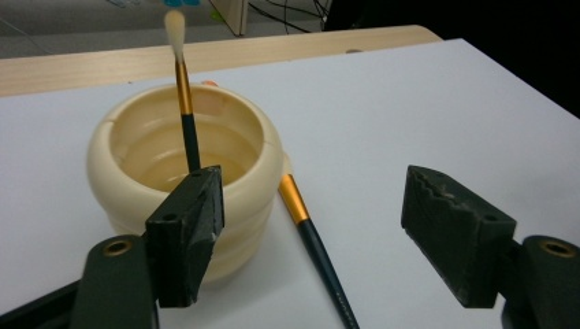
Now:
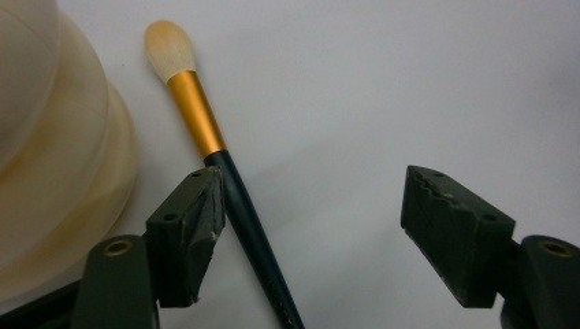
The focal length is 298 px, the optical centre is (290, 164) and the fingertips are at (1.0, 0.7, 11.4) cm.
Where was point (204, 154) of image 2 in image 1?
[295, 221]
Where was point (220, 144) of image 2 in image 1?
[306, 214]
